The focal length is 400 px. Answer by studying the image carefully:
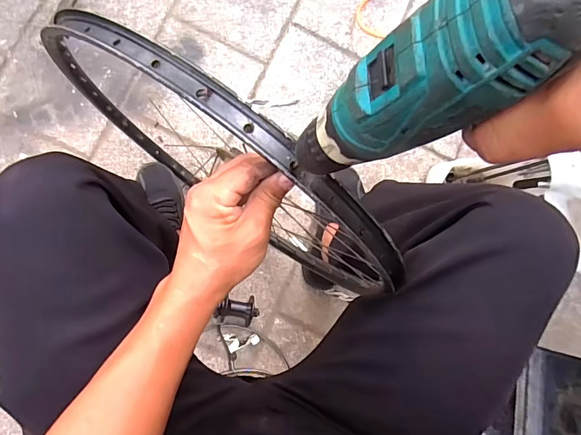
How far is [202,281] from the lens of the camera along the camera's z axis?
1.037 ft

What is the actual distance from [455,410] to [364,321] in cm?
12.1

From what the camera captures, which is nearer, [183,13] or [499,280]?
[499,280]

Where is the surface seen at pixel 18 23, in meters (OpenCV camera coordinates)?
(-0.582, -0.415, 0.760)

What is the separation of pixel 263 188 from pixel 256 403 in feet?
0.903

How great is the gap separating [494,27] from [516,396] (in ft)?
3.135

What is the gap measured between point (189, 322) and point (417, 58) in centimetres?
25.3

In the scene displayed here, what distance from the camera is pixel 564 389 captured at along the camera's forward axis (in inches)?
33.91

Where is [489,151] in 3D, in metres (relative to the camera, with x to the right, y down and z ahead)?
(0.090, -0.031, 0.197)

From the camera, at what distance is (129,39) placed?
317 mm

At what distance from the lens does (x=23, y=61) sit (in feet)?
2.484

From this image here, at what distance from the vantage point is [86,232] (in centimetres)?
33.0

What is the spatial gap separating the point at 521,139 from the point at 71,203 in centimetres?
31.9

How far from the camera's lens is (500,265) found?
0.440 meters

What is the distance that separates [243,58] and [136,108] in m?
0.272

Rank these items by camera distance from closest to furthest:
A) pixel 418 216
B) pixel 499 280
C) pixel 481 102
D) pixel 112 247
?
pixel 481 102 < pixel 112 247 < pixel 499 280 < pixel 418 216

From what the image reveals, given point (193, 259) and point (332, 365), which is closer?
point (193, 259)

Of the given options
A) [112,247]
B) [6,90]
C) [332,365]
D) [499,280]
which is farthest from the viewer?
[6,90]

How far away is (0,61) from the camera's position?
741 mm

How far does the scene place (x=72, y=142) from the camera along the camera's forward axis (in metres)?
0.774

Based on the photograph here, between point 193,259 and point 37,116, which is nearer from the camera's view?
point 193,259

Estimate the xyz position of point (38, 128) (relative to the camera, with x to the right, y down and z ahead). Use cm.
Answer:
(-52.5, -18.6, 75.4)

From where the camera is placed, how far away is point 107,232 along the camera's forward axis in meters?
0.350
